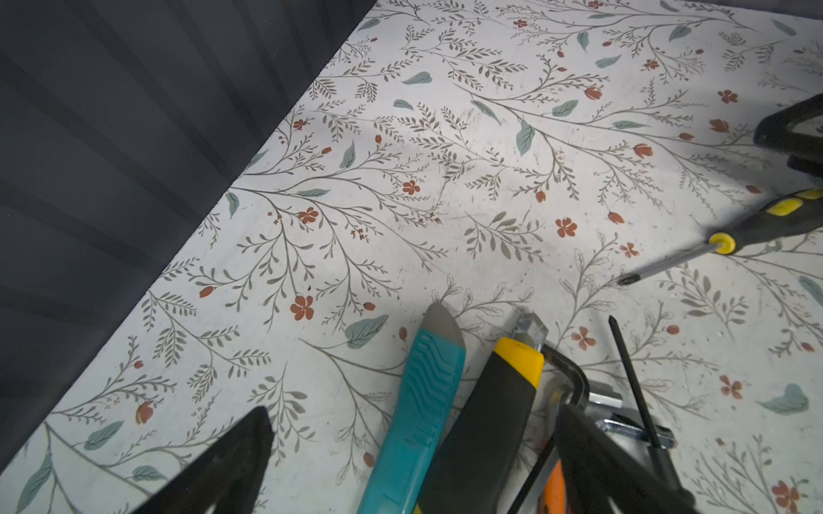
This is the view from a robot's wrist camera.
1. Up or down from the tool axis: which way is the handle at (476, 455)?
The gripper should go down.
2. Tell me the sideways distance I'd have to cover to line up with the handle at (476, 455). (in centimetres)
Approximately 4 centimetres right.
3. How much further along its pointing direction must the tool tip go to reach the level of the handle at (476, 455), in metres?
Roughly 0.03 metres.
